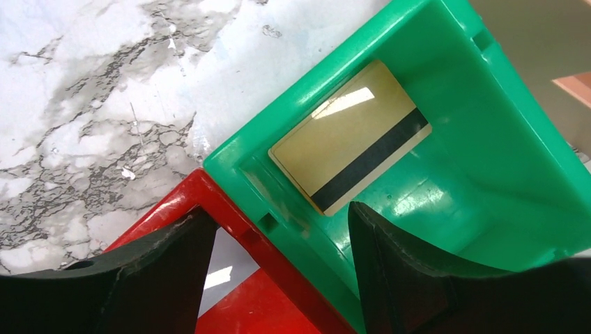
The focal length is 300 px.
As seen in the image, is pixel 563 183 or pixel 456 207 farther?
pixel 456 207

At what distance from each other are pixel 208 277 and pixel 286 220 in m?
0.11

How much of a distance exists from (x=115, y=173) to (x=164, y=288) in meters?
0.13

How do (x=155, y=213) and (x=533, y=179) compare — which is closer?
(x=155, y=213)

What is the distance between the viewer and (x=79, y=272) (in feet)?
0.21

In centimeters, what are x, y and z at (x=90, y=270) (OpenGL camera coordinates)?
(-4.6, -2.2, -6.6)

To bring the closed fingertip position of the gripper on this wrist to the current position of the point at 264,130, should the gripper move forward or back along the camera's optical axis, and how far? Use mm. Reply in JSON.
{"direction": "back", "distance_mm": 35}

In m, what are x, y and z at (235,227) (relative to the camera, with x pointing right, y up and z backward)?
(-0.025, -0.022, -0.119)

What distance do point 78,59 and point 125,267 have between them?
6.78 inches

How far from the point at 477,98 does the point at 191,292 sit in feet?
0.47

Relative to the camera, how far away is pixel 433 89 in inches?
6.15

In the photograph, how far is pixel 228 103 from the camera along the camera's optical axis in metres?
0.19

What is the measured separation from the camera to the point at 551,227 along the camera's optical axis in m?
0.16

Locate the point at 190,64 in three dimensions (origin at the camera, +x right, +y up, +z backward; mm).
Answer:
(-67, 66, -186)

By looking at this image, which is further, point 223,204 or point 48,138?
point 48,138

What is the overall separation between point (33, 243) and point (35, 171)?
48 millimetres

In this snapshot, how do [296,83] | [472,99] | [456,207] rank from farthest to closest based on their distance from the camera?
[456,207], [472,99], [296,83]

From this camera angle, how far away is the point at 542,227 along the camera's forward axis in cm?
16.5

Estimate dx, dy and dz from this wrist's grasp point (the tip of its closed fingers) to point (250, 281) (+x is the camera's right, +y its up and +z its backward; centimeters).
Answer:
(-2.5, -5.6, -5.4)

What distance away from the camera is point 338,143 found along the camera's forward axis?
183mm

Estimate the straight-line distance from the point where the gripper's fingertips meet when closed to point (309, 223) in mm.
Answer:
38

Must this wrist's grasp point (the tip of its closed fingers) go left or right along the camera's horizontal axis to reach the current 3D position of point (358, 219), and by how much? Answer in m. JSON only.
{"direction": "right", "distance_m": 0.033}

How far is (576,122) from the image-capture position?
18.2 centimetres

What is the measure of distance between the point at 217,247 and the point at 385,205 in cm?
11.5

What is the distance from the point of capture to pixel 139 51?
18.4cm

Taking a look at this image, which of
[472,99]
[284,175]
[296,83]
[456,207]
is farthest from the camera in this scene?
[456,207]

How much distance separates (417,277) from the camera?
6.9 cm
